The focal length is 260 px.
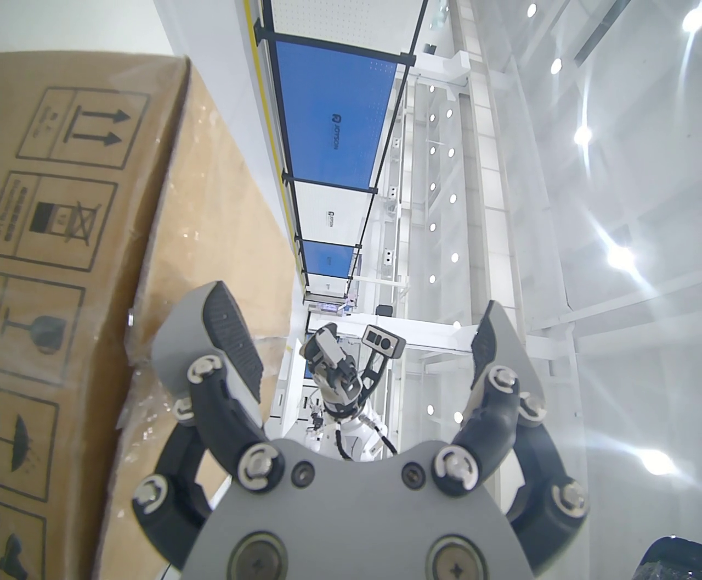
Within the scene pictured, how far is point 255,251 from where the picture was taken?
0.623 feet

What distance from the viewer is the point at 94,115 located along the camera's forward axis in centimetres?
8.5

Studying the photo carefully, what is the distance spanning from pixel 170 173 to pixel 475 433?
0.423ft

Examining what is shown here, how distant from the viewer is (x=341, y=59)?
1893 millimetres

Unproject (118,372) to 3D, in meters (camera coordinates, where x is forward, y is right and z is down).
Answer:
(0.084, -0.081, 0.028)

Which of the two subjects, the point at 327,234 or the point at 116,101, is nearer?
the point at 116,101

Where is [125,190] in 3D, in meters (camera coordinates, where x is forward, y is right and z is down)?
(0.085, -0.079, -0.034)

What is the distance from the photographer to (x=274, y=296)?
24.6 cm

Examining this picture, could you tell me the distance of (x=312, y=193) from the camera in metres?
3.331

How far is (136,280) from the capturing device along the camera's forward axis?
0.089 metres

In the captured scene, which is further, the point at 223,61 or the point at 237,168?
the point at 223,61

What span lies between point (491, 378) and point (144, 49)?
16.35 inches

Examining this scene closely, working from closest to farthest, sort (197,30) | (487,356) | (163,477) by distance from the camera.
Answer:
(163,477)
(487,356)
(197,30)

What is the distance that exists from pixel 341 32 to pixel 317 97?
1.736 feet

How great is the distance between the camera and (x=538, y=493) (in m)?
0.061

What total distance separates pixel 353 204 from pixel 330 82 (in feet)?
4.900

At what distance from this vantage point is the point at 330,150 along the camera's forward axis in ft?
8.790

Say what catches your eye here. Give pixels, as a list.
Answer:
- box wall (81,219)
